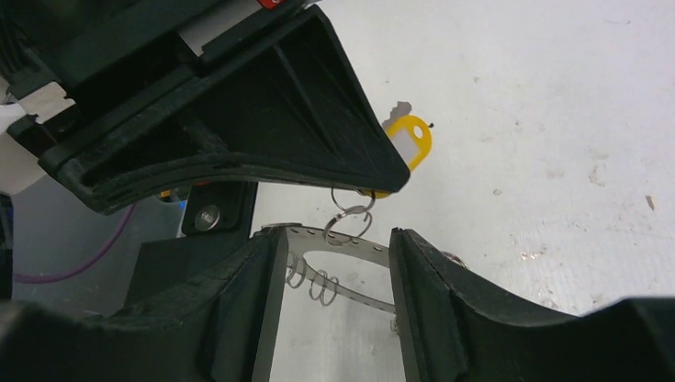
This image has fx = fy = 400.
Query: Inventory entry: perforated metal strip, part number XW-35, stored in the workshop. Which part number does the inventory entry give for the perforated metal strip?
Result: Part number XW-35
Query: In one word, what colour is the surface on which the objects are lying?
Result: White
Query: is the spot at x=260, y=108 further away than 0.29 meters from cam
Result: No
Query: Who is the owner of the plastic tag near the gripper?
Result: The photo cannot show that.
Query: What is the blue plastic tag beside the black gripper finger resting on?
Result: The plastic tag is yellow rather than blue, and it is on the work surface.
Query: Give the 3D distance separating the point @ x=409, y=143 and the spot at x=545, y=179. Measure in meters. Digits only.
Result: 0.206
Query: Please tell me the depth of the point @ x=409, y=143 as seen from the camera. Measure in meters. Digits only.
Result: 0.181
